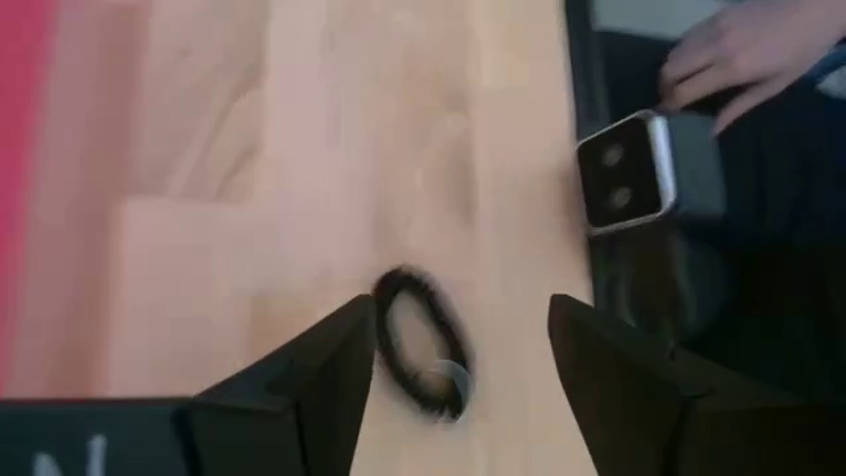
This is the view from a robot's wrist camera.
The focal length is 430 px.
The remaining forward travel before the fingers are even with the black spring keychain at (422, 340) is 5.0cm.
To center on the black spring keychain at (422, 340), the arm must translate left.
